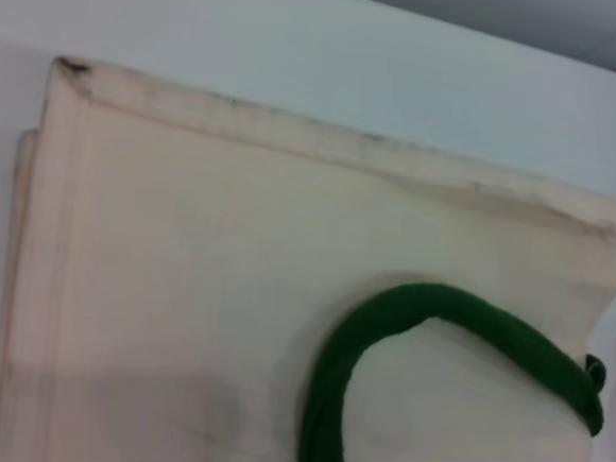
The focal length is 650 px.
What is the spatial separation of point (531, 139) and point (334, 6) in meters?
0.151

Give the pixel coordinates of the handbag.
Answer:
(178, 292)

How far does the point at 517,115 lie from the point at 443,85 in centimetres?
5.8

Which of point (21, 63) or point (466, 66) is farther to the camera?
point (466, 66)

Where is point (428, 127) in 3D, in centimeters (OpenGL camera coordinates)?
(6.8, 5.8, -36.6)

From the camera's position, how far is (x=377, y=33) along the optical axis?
0.358m

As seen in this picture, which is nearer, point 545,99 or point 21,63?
point 21,63

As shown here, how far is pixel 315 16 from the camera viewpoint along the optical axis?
34.0 cm

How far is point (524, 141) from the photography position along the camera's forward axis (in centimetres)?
40.0

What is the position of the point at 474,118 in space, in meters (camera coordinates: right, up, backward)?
(0.098, 0.066, -0.384)

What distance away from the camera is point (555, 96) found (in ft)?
1.382

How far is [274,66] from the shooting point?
325mm

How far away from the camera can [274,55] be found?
1.069 ft

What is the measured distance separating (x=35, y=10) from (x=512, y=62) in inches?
10.92

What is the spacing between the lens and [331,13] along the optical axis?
1.131 ft

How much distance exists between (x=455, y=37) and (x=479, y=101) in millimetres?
40

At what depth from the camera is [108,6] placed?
0.938 ft
